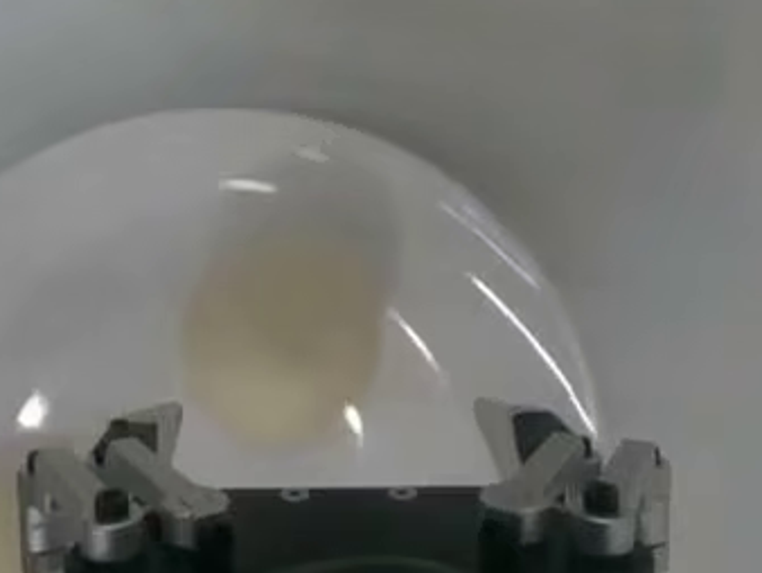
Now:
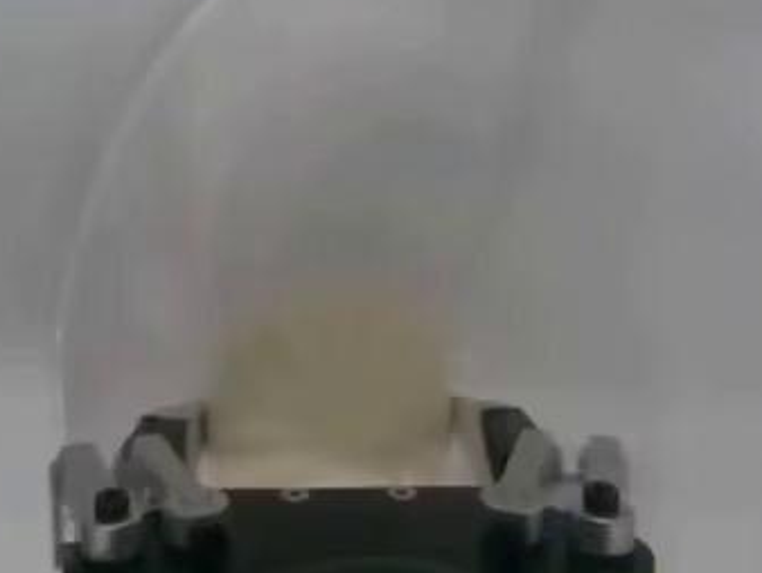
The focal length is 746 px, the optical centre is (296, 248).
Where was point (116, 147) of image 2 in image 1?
out of view
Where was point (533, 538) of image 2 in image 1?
on the gripper
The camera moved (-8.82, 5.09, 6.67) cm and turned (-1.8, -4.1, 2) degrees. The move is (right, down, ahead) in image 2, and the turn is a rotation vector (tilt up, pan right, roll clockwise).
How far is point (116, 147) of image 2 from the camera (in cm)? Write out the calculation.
Same point in image 1: out of view, so can't triangulate
Depth by eye ~ 22.7 cm
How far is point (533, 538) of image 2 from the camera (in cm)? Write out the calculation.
Same point in image 1: it moves with the camera, so can't triangulate
Depth by eye ~ 14.9 cm
